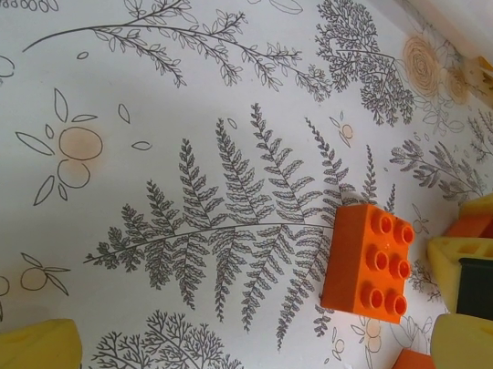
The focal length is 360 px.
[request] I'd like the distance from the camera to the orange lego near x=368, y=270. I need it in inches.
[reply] approx. 6.0 inches
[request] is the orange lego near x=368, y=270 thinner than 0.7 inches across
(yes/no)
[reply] no
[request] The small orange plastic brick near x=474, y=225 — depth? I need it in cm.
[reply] approx. 21.6 centimetres
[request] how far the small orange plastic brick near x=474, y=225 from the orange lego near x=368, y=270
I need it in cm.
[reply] approx. 10.8 centimetres
